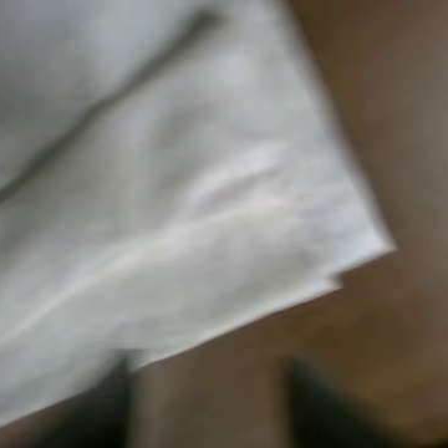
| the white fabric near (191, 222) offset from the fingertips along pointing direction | 10.1 cm |
